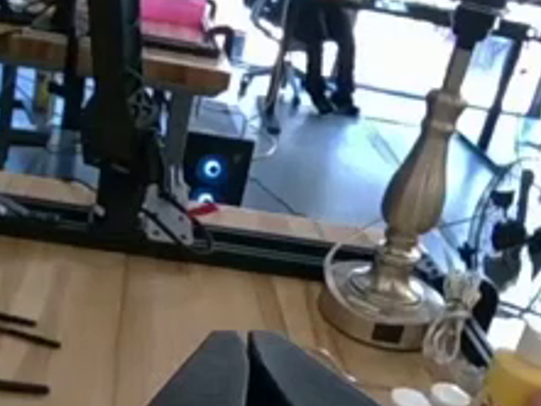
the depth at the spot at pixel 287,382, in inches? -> 3.4
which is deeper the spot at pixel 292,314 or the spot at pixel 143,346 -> spot at pixel 292,314
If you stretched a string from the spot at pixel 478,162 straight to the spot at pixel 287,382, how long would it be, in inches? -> 176.7
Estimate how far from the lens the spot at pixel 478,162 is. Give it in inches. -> 174.6
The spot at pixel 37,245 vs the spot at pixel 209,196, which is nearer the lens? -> spot at pixel 37,245
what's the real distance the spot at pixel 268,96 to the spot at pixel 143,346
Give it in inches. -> 149.2
